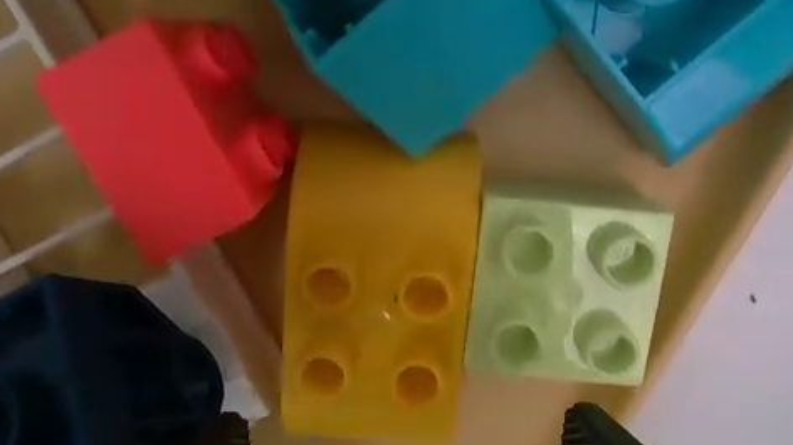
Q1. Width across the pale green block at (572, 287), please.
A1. Around 31 mm

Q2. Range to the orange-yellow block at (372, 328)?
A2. Around 113 mm

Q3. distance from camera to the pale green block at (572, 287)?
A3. Around 112 mm

